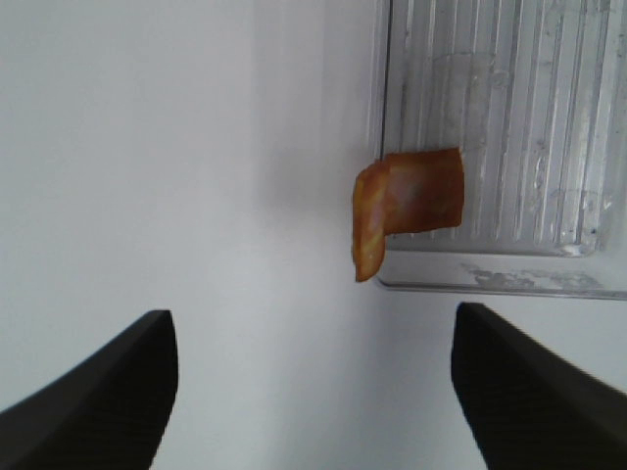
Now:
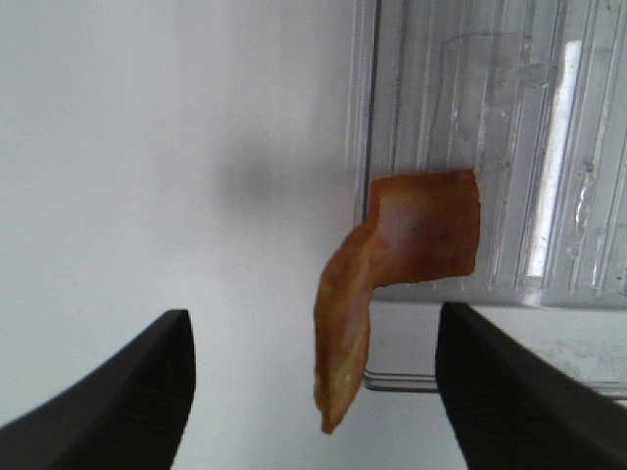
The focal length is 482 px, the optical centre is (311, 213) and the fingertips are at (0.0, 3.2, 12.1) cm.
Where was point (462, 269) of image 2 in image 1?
[452, 222]
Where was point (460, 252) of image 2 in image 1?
[450, 208]
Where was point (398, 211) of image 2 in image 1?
[404, 179]
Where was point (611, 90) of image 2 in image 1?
[554, 90]
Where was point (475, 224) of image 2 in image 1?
[460, 188]
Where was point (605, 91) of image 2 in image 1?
[550, 91]
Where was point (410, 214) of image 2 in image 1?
[413, 182]
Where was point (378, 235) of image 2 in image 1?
[390, 193]
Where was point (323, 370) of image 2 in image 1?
[358, 239]
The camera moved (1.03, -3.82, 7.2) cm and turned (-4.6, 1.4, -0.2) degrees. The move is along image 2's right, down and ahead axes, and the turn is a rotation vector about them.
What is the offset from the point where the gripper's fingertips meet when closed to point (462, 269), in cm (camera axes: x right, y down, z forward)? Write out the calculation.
Same point in image 1: (452, 222)
Lens distortion: small
Without the rotation = (452, 222) rotated by (4.6, -1.4, 0.2) degrees = (440, 184)
Disparity in y = 184 − 269 = -85 px
Pixels from centre = 184 − 213 = -29 px
Depth = (focal length × move down − pixels from centre × move ahead) ÷ disparity = (482 × (-3.82) − (-29) × 7.2) ÷ (-85) = (-1841.24 − (-208.8)) ÷ (-85) = -1632.44 ÷ (-85) = 19.2 cm
Right of the camera = (x − centre x) × depth ÷ focal length = (462 − 311) × 19.2 ÷ 482 = 6.0 cm
Down from the camera = (y − centre y) × depth ÷ focal length = (269 − 213) × 19.2 ÷ 482 = 2.2 cm
From the fingertips = (right, down, depth) − fingertips = (6.0, 2.2, 19.2) − (0.0, 3.2, 12.1) = (6.0, -1.0, 7.1) cm
Would closing now pinch that exact spot? no
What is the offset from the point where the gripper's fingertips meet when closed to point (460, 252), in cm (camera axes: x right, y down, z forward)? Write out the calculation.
Same point in image 1: (450, 208)
Lens distortion: small
Without the rotation = (450, 208) rotated by (4.6, -1.4, 0.2) degrees = (438, 170)
Disparity in y = 170 − 252 = -82 px
Pixels from centre = 170 − 213 = -43 px
Depth = (focal length × move down − pixels from centre × move ahead) ÷ disparity = (482 × (-3.82) − (-43) × 7.2) ÷ (-82) = (-1841.24 − (-309.6)) ÷ (-82) = -1531.64 ÷ (-82) = 18.7 cm
Right of the camera = (x − centre x) × depth ÷ focal length = (460 − 311) × 18.7 ÷ 482 = 5.8 cm
Down from the camera = (y − centre y) × depth ÷ focal length = (252 − 213) × 18.7 ÷ 482 = 1.5 cm
From the fingertips = (right, down, depth) − fingertips = (5.8, 1.5, 18.7) − (0.0, 3.2, 12.1) = (5.8, -1.7, 6.6) cm
Would closing now pinch that exact spot? no
